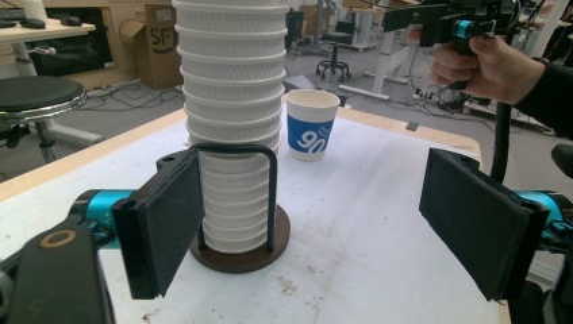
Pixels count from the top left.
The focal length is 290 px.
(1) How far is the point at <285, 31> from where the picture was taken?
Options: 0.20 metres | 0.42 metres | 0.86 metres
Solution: 0.20 metres
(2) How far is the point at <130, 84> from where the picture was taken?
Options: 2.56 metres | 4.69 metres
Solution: 2.56 metres
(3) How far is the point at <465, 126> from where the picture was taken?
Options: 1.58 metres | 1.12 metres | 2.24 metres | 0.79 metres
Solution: 2.24 metres
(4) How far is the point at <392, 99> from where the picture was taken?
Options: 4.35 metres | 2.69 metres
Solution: 2.69 metres
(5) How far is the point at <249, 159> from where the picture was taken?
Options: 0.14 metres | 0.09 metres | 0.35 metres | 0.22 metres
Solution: 0.22 metres
